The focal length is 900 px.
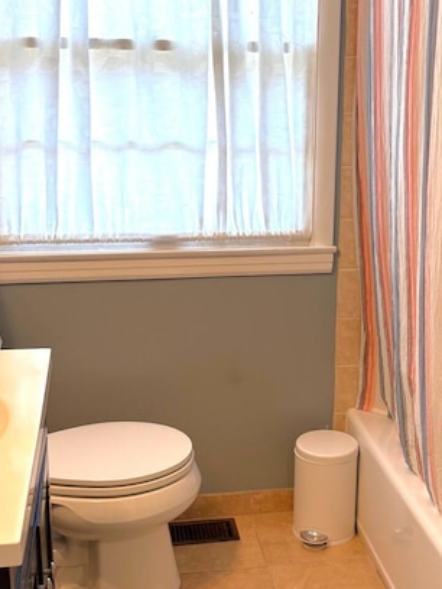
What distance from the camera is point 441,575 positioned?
2.12 m

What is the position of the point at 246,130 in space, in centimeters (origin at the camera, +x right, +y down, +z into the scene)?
(8, -51, 280)

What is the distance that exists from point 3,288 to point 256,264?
778mm

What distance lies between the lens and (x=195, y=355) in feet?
9.58

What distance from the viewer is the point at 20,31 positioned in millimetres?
2648

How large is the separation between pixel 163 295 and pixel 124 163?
0.42 m

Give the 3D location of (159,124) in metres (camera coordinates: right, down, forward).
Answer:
(-0.18, -0.51, 2.75)

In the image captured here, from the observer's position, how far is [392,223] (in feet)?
8.19

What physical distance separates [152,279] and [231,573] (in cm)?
93

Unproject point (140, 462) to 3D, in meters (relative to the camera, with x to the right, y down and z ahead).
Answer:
(-0.21, 0.45, 2.42)

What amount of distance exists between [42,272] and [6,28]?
0.71 metres

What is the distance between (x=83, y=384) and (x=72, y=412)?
97 mm

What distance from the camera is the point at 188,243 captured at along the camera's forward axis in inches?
112

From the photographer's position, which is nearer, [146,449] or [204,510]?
[146,449]

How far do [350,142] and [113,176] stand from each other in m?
0.75

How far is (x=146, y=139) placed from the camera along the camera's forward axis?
9.03ft

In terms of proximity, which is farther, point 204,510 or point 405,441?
point 204,510

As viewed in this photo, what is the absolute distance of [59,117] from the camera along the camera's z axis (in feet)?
8.88

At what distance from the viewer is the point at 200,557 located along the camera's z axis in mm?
2783

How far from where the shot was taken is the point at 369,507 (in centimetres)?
276
